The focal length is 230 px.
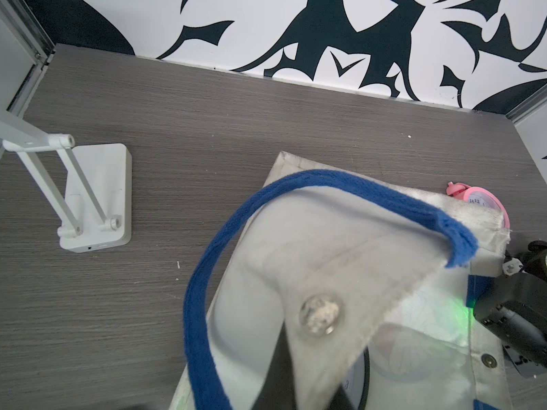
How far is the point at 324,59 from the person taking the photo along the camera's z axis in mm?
499

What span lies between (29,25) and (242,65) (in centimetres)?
36.6

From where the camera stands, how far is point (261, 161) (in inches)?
16.71

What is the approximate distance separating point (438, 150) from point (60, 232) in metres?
0.707

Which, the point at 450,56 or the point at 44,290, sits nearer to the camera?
the point at 44,290

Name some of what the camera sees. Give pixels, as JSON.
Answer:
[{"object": "canvas bag", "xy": [318, 248]}]

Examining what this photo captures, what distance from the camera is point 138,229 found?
348 millimetres

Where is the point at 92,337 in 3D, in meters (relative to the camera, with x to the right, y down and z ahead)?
(-0.208, 0.143, 0.296)

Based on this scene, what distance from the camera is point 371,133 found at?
0.502m

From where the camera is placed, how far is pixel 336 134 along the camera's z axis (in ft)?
1.583

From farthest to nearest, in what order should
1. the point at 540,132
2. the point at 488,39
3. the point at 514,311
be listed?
the point at 540,132 → the point at 488,39 → the point at 514,311

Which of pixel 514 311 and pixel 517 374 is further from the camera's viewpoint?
pixel 517 374

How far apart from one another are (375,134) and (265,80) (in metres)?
0.275

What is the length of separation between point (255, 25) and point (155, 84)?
0.728ft

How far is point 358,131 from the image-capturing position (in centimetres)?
49.7

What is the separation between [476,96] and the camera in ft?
1.905

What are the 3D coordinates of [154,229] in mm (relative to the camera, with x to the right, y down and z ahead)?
(-168, 32, 351)

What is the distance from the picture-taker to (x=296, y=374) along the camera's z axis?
6.4cm
